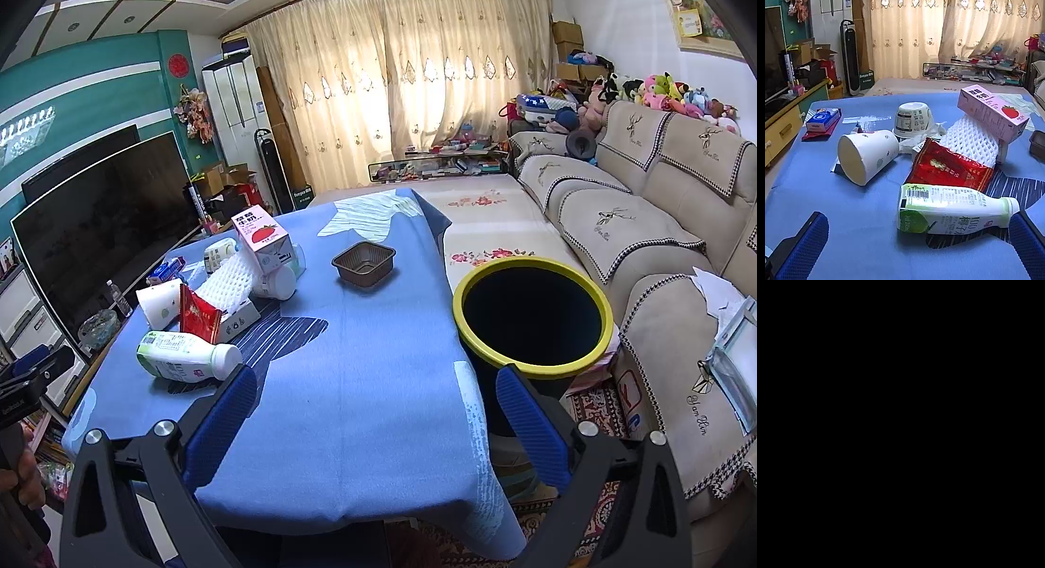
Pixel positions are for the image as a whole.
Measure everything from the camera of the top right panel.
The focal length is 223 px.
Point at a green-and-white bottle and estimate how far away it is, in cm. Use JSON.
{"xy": [953, 211], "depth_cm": 24.2}
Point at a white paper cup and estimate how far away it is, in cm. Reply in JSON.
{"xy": [867, 155], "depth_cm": 32.2}
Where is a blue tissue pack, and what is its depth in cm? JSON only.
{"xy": [824, 119], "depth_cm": 47.6}
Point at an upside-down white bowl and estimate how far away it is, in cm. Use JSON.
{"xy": [914, 119], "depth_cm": 42.7}
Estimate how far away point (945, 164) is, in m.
0.32
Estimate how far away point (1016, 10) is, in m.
2.19
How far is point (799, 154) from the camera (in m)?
0.42
